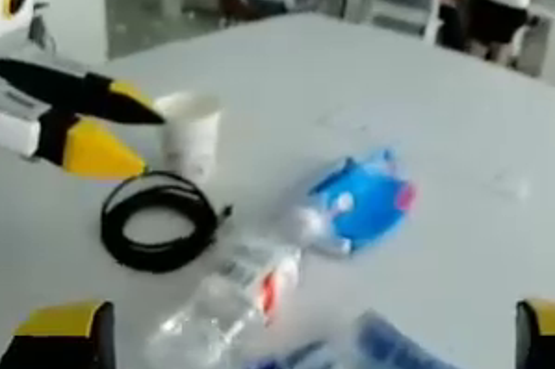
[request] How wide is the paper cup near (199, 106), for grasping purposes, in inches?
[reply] 2.2
